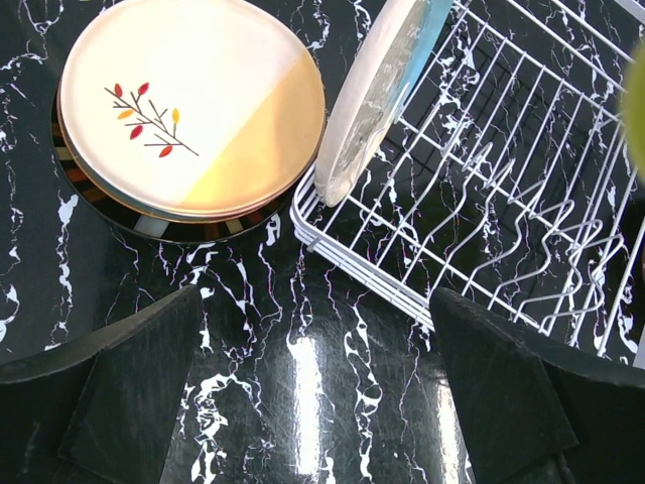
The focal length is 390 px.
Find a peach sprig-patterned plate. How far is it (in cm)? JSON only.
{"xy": [191, 101], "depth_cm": 32.3}
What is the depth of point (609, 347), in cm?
44.4
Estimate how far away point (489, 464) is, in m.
0.100
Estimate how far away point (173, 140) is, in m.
0.313
